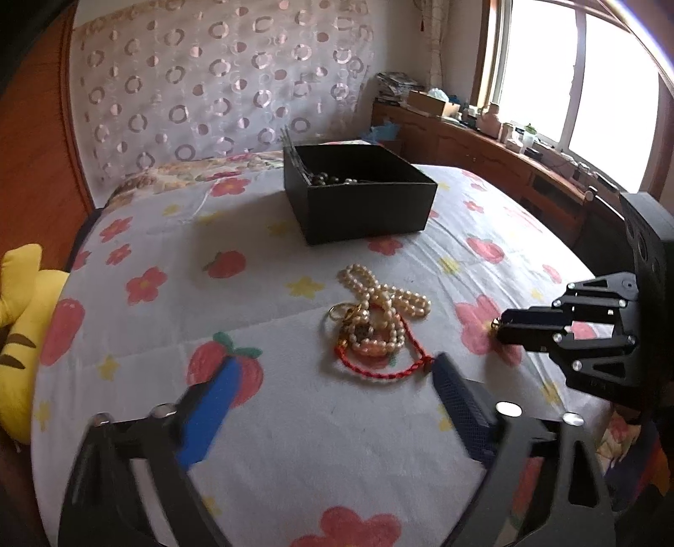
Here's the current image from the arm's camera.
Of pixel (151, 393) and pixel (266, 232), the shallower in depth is pixel (151, 393).
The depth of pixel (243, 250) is 8.4 inches.
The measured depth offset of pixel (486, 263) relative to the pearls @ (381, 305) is 2.3 inches.
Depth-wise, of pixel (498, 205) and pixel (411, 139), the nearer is pixel (498, 205).
